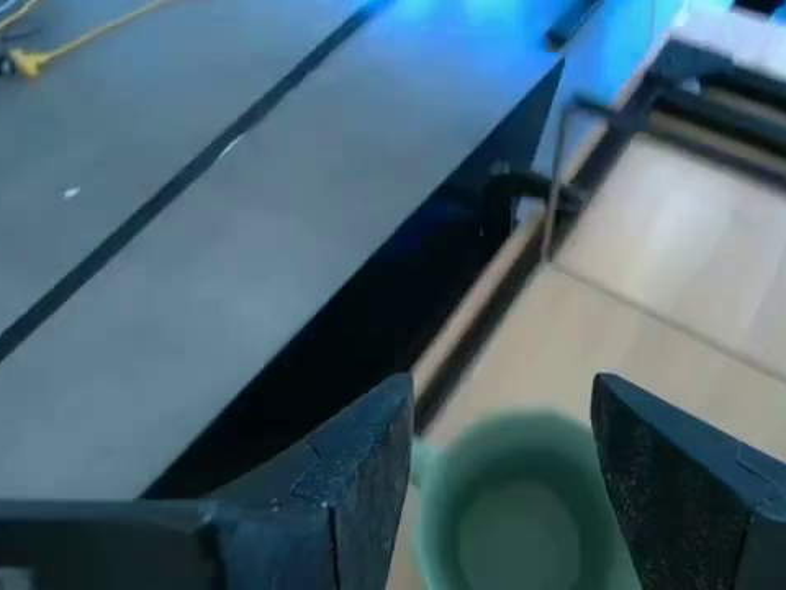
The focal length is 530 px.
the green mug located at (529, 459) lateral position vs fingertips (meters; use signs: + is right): 0.022
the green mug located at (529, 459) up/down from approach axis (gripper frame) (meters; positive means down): 0.084
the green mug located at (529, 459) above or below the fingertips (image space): below
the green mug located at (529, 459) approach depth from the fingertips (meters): 0.091
